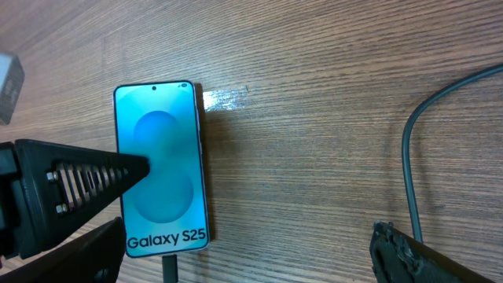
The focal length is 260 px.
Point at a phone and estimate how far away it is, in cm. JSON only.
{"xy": [158, 129], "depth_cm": 20.9}
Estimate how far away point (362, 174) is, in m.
0.165
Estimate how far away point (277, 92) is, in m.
0.193
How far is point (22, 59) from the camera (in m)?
0.392
